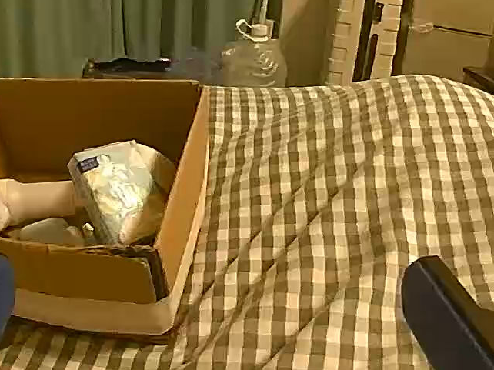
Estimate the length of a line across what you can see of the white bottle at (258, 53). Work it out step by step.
Real size ~ 23.1 cm
Edges: (222, 53), (281, 53)
Size in the image = 281 - 222 = 59 px
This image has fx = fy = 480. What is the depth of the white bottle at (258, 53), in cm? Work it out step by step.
Depth = focal length * real size / size in the image = 480 * 23.1 / 59 = 187.9 cm
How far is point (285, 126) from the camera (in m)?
0.487
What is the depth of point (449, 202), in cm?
33.6
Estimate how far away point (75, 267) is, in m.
0.269
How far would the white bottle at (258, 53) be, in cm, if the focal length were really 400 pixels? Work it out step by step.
Depth = focal length * real size / size in the image = 400 * 23.1 / 59 = 156.6 cm
